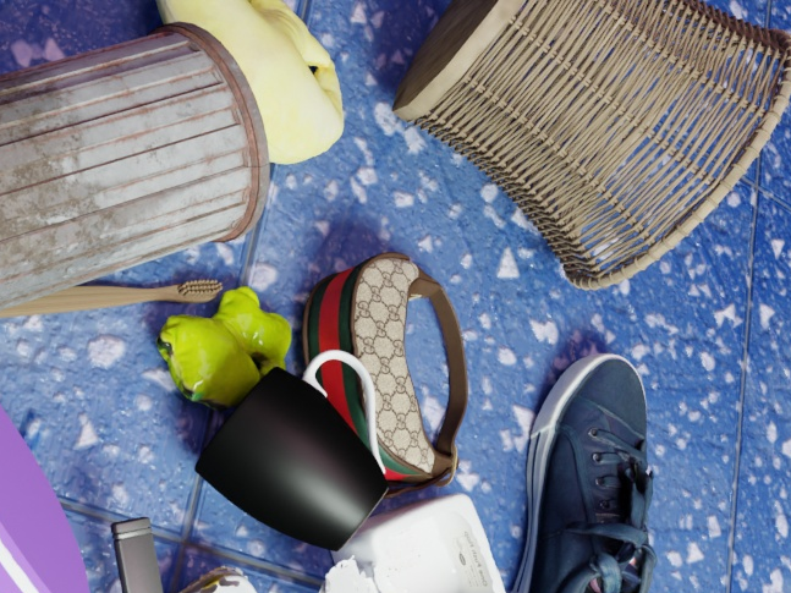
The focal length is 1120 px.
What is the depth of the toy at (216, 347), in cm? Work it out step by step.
Edges: (171, 377), (288, 322)
Physical size ≈ 8.3 cm
Size in the image = √((288 − 171)² + (377 − 322)²) = 129 px
Depth = focal length × physical size ÷ size in the image = 1120 × 8.3 ÷ 129 = 72.1 cm
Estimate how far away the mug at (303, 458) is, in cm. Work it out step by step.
Edges: (232, 411), (365, 520)
Physical size ≈ 10.6 cm
Size in the image = √((365 − 232)² + (520 − 411)²) = 172 px
Depth = focal length × physical size ÷ size in the image = 1120 × 10.6 ÷ 172 = 69.0 cm
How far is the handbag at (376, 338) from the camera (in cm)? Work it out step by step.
Edges: (342, 270), (448, 483)
Physical size ≈ 16.5 cm
Size in the image = √((448 − 342)² + (483 − 270)²) = 238 px
Depth = focal length × physical size ÷ size in the image = 1120 × 16.5 ÷ 238 = 77.6 cm
